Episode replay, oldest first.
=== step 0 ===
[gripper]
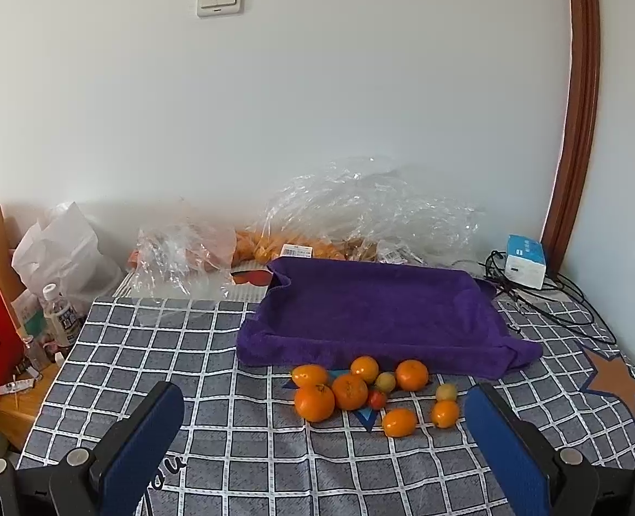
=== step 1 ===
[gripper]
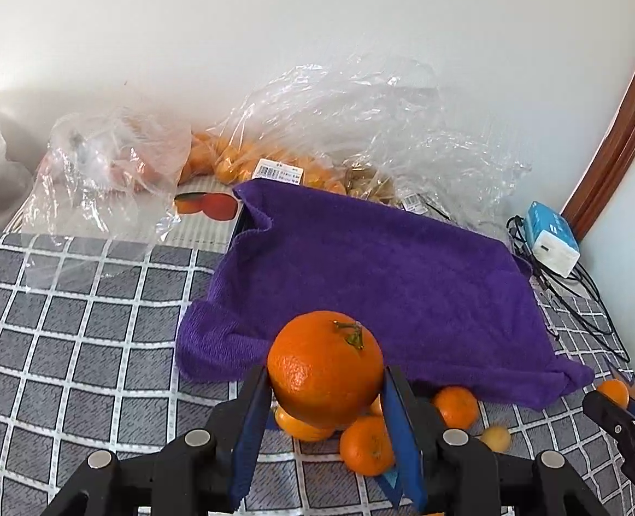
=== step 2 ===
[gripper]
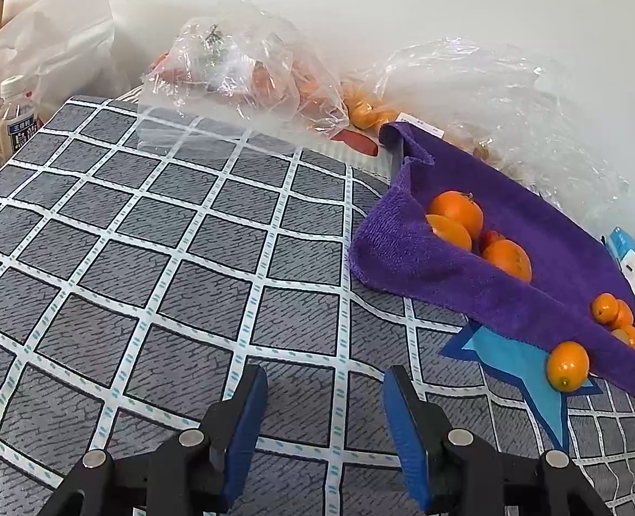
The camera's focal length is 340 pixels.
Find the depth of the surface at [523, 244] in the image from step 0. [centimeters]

64.5cm

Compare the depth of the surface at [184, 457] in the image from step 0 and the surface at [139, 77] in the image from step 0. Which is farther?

the surface at [139, 77] in the image from step 0

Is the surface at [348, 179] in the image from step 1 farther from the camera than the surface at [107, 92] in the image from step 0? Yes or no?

no

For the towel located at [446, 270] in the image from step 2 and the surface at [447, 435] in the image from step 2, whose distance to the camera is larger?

the towel located at [446, 270] in the image from step 2

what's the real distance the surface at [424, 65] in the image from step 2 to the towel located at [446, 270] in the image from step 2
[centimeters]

32.2cm

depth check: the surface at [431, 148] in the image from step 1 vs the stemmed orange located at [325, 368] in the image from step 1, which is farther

the surface at [431, 148] in the image from step 1

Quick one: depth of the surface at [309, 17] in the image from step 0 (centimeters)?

51.7cm

